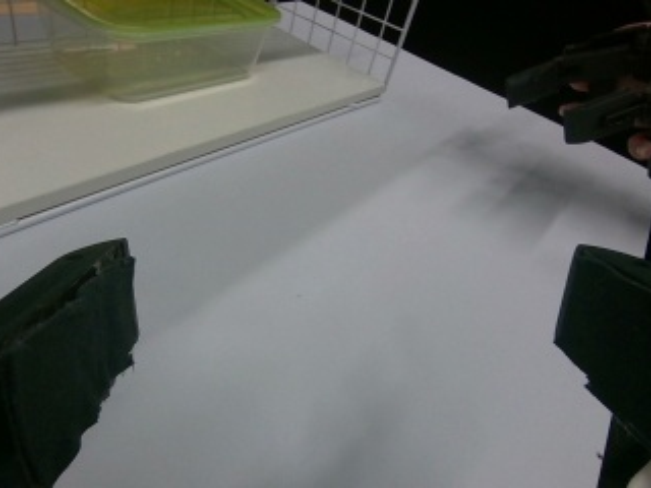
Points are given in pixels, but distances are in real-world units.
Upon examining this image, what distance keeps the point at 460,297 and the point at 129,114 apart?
0.224 meters

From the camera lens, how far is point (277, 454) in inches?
6.05

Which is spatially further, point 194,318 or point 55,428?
point 194,318

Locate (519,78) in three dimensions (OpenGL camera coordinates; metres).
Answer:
(0.151, 0.129, -0.349)

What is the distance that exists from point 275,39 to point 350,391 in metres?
0.371

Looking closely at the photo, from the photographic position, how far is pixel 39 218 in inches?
7.89

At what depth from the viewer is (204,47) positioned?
11.48 inches

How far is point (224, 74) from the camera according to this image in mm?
326

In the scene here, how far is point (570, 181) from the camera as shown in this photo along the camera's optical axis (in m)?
0.403

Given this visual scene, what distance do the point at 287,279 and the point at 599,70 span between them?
292 mm

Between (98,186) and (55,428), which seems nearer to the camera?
(55,428)

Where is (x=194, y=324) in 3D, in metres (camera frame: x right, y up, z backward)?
(-0.056, -0.034, -0.184)

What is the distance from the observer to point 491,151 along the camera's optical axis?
40.8 centimetres

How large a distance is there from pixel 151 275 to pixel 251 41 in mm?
208

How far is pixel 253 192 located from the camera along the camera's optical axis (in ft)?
0.869

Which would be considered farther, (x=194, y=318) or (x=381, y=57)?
(x=381, y=57)

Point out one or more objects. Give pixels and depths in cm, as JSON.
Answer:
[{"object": "container", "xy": [169, 45], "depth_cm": 26.8}]

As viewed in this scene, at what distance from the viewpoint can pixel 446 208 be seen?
1.023 feet
